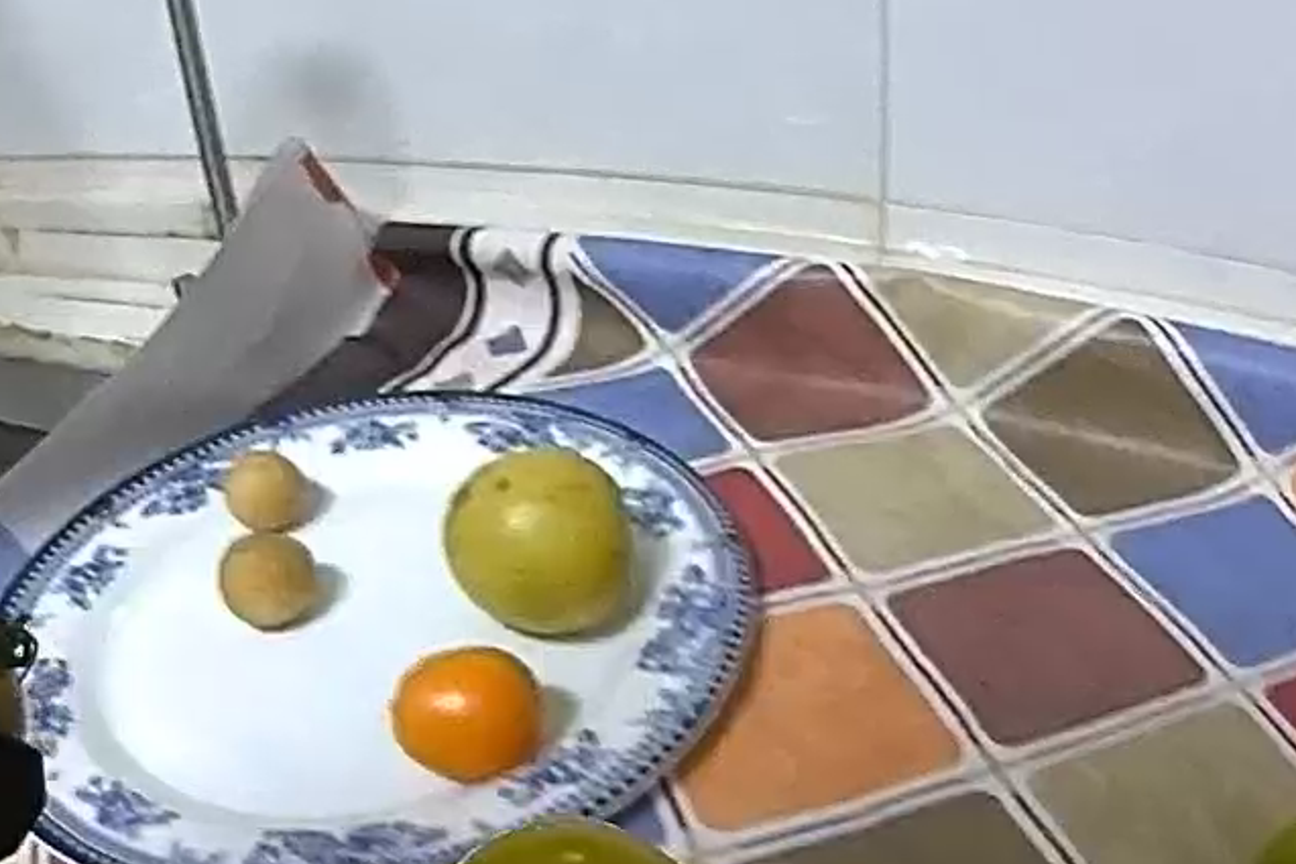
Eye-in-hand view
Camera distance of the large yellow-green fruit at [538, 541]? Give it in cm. 31.6
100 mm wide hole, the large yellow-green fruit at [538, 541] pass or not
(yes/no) Yes
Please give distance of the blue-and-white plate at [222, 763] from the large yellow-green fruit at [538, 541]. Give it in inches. 3.9
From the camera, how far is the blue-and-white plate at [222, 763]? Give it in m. 0.309
